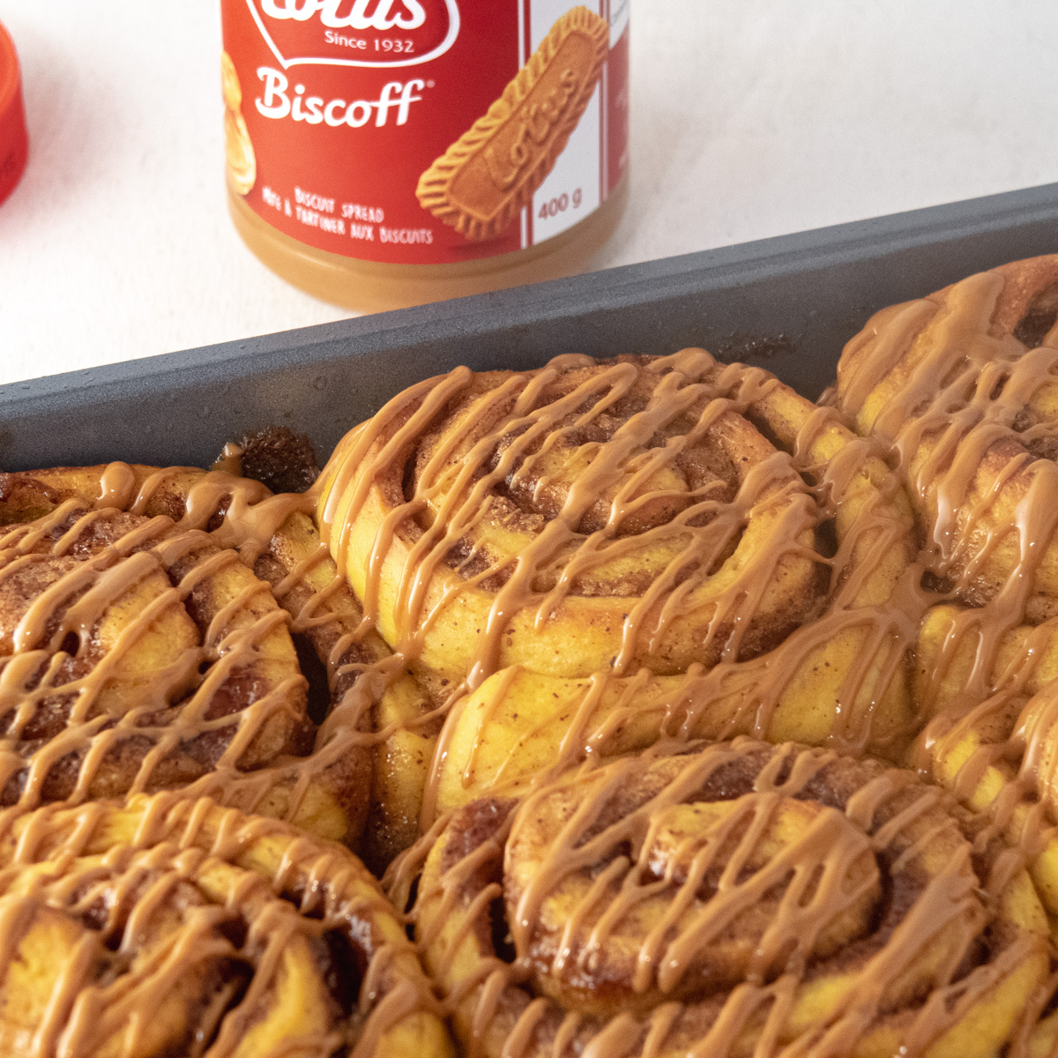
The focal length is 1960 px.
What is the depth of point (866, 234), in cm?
33.7
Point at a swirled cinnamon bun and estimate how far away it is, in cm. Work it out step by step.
Position in the image: (622, 561)
Endpoints: (326, 540), (914, 577)
Apparent span = sqrt((914 - 326)^2 + (577 - 540)^2) = 589 px
Physical span ≈ 9.0 cm
Depth = focal length * physical span / apparent span = 1960 * 9.0 / 589 = 29.9 cm
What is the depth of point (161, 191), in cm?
42.7
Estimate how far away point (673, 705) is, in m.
0.288
